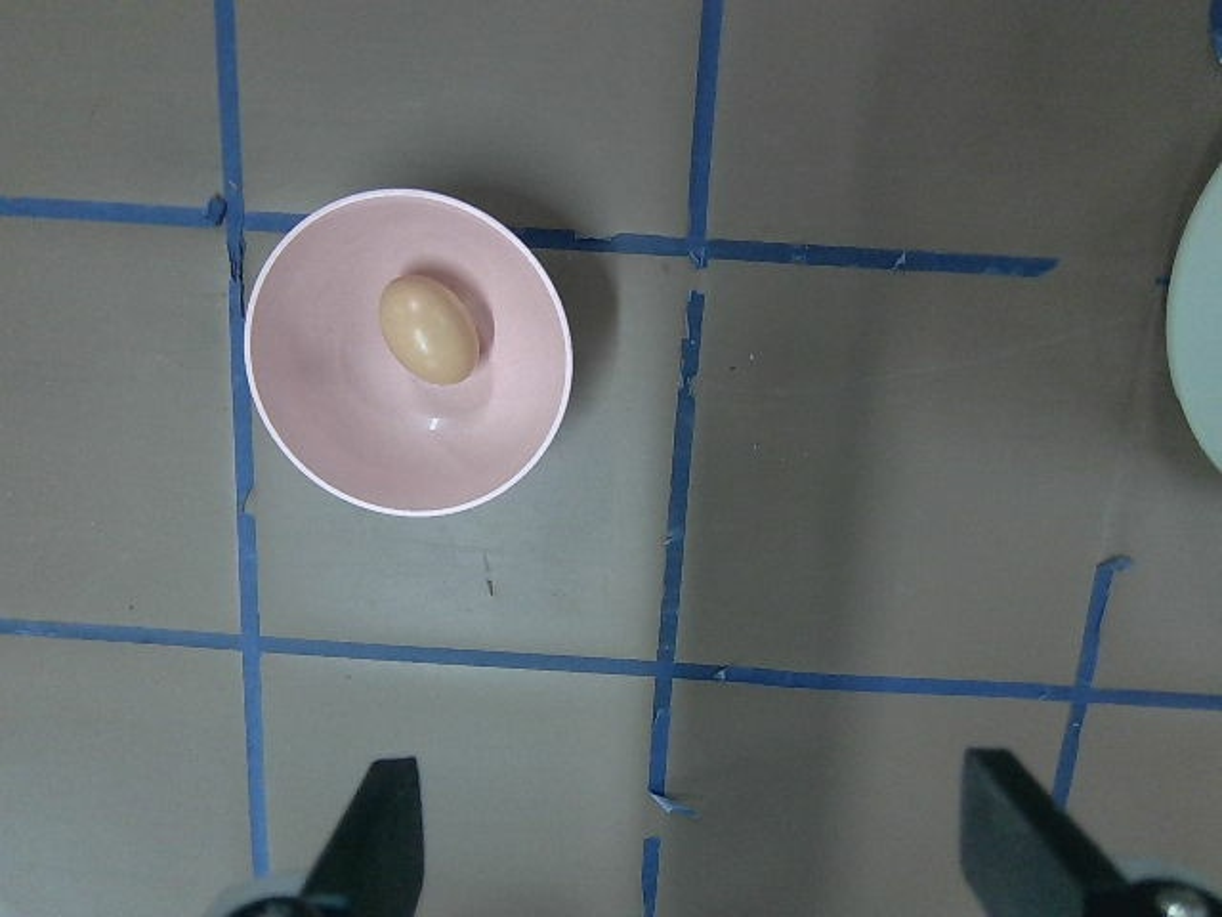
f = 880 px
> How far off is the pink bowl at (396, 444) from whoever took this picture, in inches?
17.6 in
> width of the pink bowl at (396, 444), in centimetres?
14.5 cm
